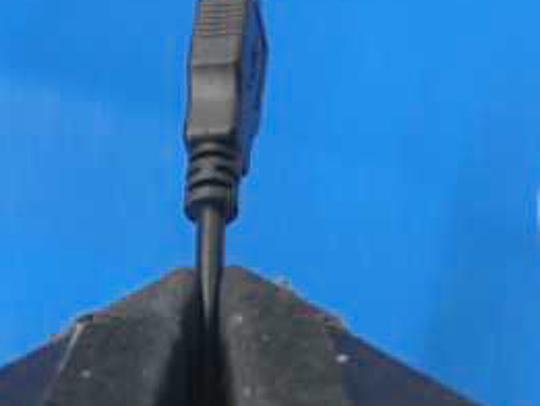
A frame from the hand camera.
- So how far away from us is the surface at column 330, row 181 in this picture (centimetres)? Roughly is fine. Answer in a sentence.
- The camera is 26 centimeters from the surface at column 330, row 181.
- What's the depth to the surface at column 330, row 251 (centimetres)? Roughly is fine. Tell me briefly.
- Approximately 25 centimeters.
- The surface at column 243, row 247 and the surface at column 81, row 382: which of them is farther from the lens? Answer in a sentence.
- The surface at column 243, row 247 sits farther back.
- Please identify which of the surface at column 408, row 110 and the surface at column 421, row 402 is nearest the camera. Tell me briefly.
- Going with the surface at column 421, row 402.
